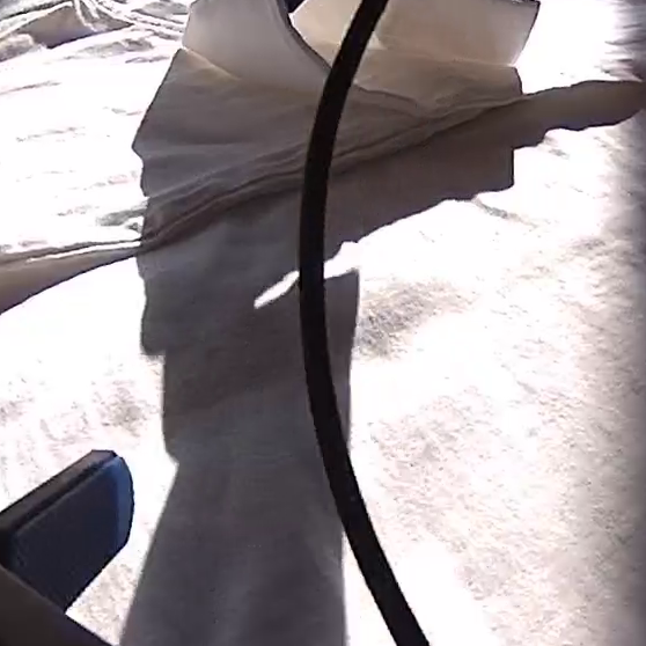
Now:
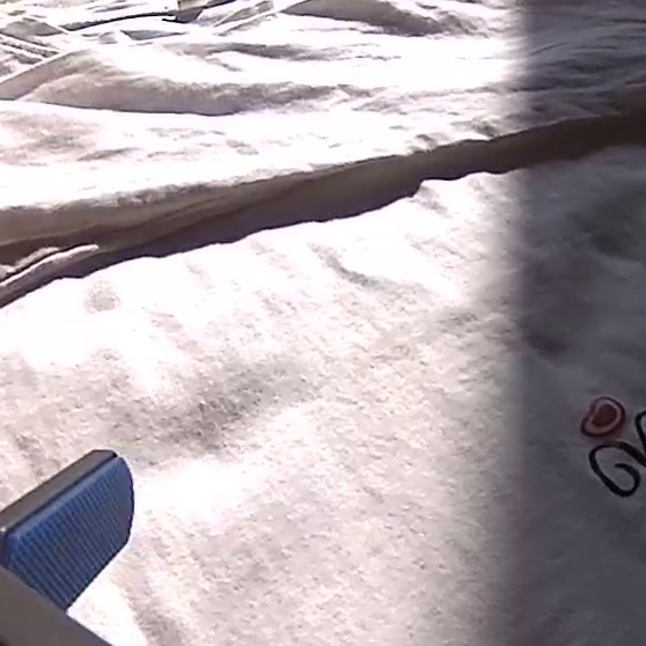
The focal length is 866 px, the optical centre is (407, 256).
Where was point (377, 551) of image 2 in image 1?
[533, 433]
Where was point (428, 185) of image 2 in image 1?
[551, 135]
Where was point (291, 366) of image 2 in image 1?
[447, 285]
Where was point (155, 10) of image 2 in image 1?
out of view
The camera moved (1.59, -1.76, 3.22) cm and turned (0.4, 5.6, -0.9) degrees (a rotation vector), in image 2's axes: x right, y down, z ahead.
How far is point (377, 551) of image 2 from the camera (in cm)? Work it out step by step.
In image 1: (533, 433)
Lens distortion: too large to triangulate
Estimated depth ≈ 17.6 cm
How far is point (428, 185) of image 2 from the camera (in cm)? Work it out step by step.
In image 1: (551, 135)
Lens distortion: small
With the camera's turn undone = (551, 135) rotated by (-0.4, -5.6, 0.9) degrees = (467, 144)
Parallax in y = 144 - 185 = -41 px
Pixels from centre = 144 - 256 = -112 px
Depth = (focal length × move down - pixels from centre × move ahead) / parallax = (866 × (-1.76) - (-112) × 3.22) / (-41) = (-1524.16 - (-360.64)) / (-41) = -1163.52 / (-41) = 28.4 cm
